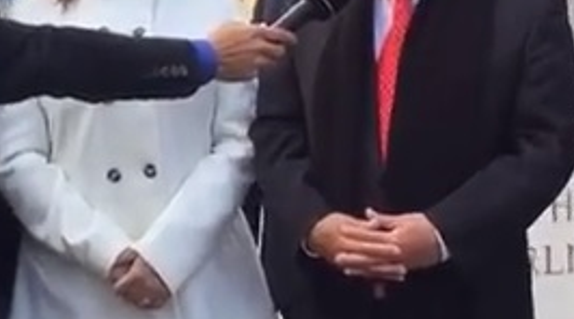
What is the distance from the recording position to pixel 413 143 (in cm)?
349

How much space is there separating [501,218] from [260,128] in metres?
0.65

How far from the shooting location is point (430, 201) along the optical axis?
3.50 metres

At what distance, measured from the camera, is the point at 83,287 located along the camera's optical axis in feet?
12.1

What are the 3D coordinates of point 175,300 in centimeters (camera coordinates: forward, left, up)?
(369, 26, -33)

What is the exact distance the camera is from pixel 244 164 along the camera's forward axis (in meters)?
3.77

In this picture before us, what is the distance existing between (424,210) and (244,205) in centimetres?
66

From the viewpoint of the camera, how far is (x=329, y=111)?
357cm

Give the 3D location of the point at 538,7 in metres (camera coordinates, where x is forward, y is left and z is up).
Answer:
(3.54, -0.57, 0.34)

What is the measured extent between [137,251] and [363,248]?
0.54m

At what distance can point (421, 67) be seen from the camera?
3489 mm

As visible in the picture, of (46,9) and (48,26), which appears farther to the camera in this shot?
(46,9)

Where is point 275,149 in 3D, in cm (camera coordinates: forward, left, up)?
(367, 3, 2)

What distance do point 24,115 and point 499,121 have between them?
1108 millimetres

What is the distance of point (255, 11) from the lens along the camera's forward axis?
5127mm

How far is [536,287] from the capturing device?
25.2 feet

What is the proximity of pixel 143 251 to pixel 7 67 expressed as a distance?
67 cm

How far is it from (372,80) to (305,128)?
0.21 meters

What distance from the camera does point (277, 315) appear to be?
3.95m
